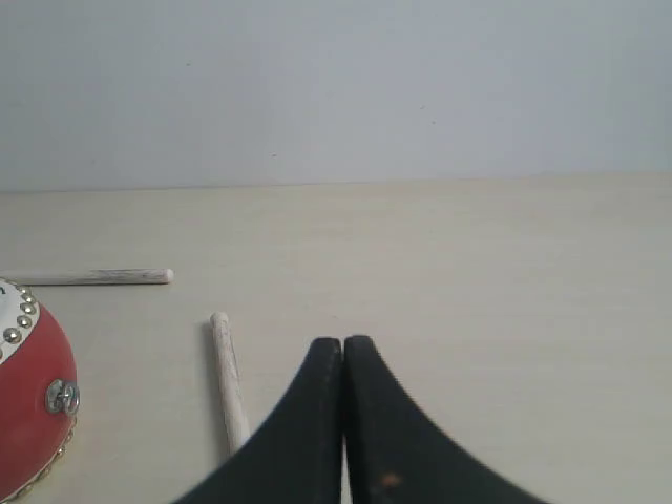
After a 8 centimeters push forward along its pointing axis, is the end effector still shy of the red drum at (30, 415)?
Yes.
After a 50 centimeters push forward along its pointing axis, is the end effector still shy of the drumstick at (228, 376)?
No.
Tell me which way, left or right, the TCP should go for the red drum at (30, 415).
Left.
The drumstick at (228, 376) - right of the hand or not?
No.
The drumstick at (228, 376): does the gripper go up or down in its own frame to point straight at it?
Down.
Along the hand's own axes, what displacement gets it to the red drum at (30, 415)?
Left by 17.3 centimeters, down by 12.8 centimeters, forward by 14.3 centimeters.
